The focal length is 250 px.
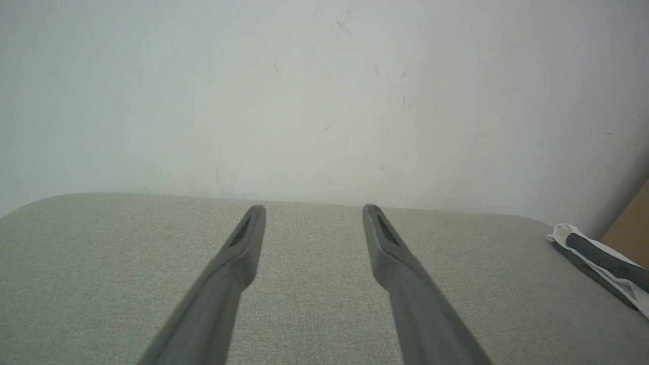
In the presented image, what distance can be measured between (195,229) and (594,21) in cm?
92.4

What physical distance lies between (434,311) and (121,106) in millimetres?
599

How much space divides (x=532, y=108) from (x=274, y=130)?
0.633m

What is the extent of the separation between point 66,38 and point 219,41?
10.10 inches

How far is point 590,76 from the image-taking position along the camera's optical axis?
0.585 meters

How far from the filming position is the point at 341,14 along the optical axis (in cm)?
44.8

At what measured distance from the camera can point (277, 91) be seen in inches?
19.47

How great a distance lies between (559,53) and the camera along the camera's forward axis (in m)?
0.546

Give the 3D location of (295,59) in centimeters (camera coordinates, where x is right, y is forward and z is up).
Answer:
(-5.2, 47.2, 22.3)

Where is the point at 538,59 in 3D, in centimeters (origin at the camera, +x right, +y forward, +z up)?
(49.2, 54.5, 26.7)

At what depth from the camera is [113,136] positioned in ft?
1.596

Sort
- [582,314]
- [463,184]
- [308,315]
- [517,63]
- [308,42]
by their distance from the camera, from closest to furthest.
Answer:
[308,315], [582,314], [308,42], [517,63], [463,184]

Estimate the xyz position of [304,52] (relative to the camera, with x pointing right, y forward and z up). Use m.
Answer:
(-0.036, 0.469, 0.235)

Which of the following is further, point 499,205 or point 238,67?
point 499,205

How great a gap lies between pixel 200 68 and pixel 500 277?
1.920ft

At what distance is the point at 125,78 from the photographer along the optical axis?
441mm

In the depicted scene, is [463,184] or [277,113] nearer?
[277,113]

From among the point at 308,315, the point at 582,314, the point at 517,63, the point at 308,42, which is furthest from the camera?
the point at 517,63

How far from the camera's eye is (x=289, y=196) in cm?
61.1

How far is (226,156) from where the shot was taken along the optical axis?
0.542 meters

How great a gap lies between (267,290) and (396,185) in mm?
470

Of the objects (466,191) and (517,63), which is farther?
(466,191)

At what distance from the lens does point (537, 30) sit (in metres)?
0.514
